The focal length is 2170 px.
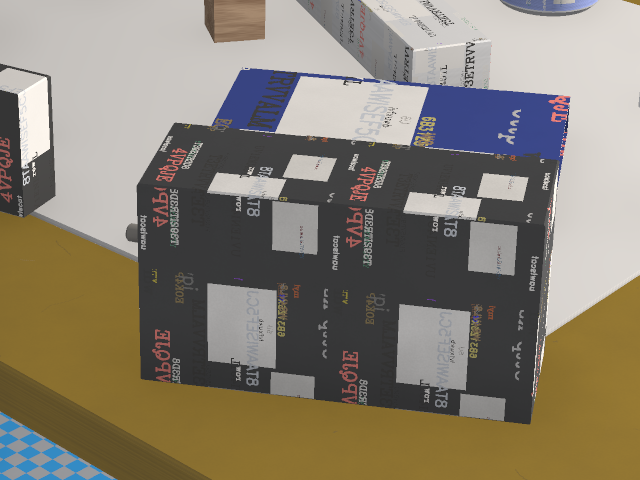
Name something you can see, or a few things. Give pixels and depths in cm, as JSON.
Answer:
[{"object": "box", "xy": [346, 270], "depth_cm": 89.5}]

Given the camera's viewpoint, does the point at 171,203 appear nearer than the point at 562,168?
Yes

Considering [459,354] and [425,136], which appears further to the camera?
[425,136]

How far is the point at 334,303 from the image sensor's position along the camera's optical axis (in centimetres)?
90.3

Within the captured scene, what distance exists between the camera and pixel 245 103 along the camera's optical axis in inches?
44.82

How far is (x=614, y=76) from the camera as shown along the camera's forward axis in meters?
1.235

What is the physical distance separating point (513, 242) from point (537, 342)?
0.050 metres

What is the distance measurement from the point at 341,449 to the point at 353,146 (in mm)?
132

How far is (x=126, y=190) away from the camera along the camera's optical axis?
3.589ft

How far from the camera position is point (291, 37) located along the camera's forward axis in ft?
4.187

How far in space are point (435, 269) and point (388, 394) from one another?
65 mm

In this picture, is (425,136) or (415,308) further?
(425,136)

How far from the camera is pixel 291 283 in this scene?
2.960 ft

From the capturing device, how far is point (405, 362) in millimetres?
910

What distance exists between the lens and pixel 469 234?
87.6 cm

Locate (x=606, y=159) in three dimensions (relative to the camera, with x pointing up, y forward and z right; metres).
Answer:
(0.042, 1.137, 0.150)

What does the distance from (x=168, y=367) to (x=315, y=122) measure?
22.8 centimetres

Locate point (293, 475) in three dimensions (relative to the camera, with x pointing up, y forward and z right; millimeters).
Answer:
(-95, 876, -11)
